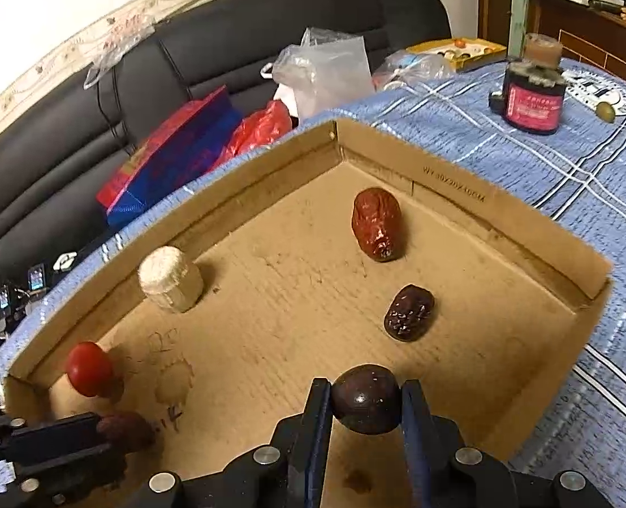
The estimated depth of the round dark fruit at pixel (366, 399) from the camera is 0.100 m.
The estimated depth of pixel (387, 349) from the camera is 0.152 m.
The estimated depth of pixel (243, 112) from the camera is 0.899 m.
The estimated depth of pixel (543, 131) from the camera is 0.243 m.
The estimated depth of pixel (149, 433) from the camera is 0.142 m.
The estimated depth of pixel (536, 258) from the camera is 0.149 m.
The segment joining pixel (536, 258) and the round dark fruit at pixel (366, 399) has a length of 0.117 m.
